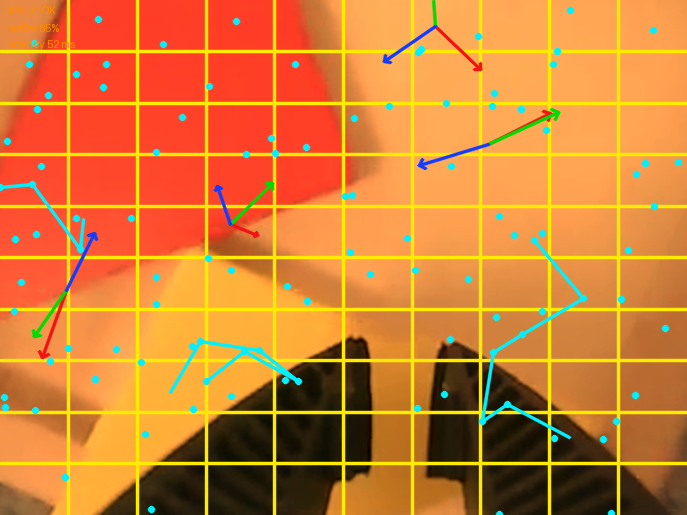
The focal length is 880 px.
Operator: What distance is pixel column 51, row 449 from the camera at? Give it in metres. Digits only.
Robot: 0.143
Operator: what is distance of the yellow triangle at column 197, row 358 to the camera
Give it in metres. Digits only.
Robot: 0.134
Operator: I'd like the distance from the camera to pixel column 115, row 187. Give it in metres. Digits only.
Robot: 0.135
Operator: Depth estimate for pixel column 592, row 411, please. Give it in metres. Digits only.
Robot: 0.139
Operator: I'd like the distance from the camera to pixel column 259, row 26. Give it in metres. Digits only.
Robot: 0.132
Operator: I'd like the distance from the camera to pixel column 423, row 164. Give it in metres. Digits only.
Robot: 0.139
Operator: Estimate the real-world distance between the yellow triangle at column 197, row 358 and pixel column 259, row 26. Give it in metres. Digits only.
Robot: 0.050
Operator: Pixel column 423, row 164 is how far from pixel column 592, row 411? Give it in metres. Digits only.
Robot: 0.048
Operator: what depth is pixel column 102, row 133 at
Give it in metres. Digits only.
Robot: 0.134
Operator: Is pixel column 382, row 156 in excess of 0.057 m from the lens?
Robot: yes
